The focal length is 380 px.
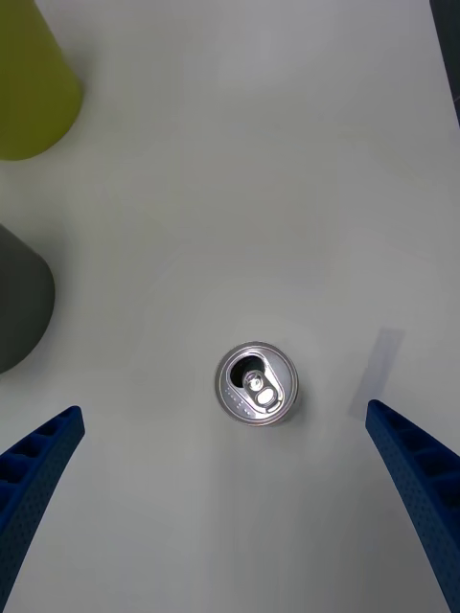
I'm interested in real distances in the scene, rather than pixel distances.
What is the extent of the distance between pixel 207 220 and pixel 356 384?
0.722ft

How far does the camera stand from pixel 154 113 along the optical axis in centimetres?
45.9

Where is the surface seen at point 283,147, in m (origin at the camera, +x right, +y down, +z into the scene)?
(0.059, -0.175, 0.407)

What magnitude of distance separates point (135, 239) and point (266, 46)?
0.951 feet

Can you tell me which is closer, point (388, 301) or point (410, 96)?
point (388, 301)

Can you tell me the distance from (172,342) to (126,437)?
0.318ft

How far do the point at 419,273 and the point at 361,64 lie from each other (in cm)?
25.6

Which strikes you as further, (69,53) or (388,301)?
(69,53)

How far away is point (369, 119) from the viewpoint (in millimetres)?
395

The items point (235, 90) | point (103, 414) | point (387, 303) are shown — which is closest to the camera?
point (387, 303)

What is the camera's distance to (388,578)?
27.7 cm

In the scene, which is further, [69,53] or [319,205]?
[69,53]

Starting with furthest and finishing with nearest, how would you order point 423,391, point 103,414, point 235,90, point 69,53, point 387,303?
point 69,53 → point 235,90 → point 103,414 → point 387,303 → point 423,391

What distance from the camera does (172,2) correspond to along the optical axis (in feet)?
1.684

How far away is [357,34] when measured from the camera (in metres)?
0.432

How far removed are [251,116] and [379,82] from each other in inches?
5.59

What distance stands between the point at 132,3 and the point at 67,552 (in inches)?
26.74

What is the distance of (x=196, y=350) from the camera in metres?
0.359

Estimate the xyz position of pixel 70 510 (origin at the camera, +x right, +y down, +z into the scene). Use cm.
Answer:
(-14.4, 18.4, 33.9)

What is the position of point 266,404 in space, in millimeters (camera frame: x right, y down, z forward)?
(23, 58, 229)

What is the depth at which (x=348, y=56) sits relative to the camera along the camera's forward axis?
425 mm

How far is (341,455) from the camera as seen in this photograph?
307 mm

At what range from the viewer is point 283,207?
385 millimetres
